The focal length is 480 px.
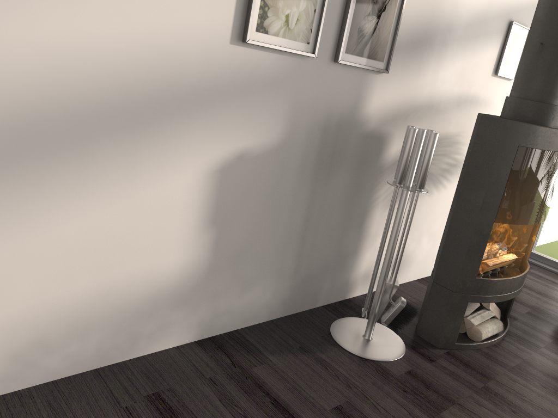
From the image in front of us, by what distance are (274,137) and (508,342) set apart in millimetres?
1863

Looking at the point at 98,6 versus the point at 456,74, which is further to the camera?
the point at 456,74

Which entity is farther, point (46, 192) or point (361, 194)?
point (361, 194)

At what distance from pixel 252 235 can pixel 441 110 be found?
1.51 m

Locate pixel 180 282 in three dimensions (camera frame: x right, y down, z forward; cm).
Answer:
(-42, 39, 207)

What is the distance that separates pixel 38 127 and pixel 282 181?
43.2 inches

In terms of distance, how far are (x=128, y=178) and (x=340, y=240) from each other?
1.36m

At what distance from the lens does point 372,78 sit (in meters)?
2.46

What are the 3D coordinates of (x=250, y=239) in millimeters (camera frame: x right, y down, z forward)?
(-131, 229, 2260)

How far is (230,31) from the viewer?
184cm

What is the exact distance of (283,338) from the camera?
2.40 meters

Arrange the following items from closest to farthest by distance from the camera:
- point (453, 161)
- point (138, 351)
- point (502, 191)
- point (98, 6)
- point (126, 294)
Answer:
1. point (98, 6)
2. point (126, 294)
3. point (138, 351)
4. point (502, 191)
5. point (453, 161)

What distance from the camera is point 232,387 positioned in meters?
1.97

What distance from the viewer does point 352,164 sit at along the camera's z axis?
8.45 feet

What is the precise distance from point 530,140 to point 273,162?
1.24 m

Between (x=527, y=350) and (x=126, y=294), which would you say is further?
(x=527, y=350)

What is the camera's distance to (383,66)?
2.46m

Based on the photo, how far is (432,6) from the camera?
2594 mm

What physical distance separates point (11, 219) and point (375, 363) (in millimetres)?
1709

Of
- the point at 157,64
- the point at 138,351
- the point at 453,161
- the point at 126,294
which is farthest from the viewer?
the point at 453,161

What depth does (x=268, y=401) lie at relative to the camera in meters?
1.93

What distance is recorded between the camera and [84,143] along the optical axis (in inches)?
63.7

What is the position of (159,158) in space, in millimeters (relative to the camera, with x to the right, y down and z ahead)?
(-448, -121, 1818)
